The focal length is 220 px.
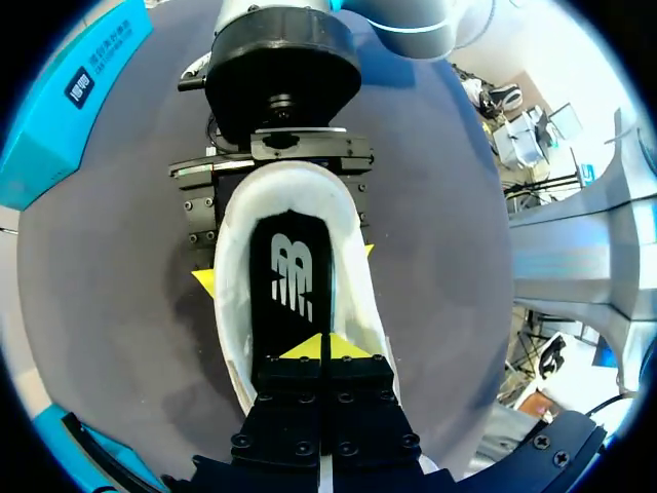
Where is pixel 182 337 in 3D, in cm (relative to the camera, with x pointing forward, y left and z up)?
(15.6, 13.3, -7.9)

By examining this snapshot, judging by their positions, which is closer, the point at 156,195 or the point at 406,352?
the point at 156,195

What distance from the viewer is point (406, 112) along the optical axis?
0.225m

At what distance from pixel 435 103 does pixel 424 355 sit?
0.350 meters

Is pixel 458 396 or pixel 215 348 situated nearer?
pixel 215 348

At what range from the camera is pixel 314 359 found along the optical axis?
0.282ft

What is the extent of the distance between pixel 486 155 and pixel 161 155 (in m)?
0.447

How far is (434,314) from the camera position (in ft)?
0.704

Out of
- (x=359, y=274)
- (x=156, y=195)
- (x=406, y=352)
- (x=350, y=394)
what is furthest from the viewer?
(x=406, y=352)

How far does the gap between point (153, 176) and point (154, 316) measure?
0.137 metres

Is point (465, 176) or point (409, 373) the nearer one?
point (409, 373)

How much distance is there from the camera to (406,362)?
20.4 centimetres

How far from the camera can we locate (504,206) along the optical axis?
0.262 meters

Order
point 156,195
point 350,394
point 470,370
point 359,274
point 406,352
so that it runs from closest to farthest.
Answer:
point 350,394
point 359,274
point 156,195
point 406,352
point 470,370

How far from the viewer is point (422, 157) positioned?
0.224 meters

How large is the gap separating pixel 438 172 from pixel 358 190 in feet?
0.508

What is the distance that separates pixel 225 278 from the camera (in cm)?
9.1

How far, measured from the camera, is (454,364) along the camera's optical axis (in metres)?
0.221

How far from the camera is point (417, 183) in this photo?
21.9cm

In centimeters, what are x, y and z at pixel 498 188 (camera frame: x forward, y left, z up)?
(26.1, -27.9, 10.3)

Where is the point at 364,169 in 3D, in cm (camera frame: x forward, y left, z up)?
(13.3, -2.5, 5.3)

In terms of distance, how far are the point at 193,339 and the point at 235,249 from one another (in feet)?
0.437

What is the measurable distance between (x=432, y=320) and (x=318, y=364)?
0.181 meters
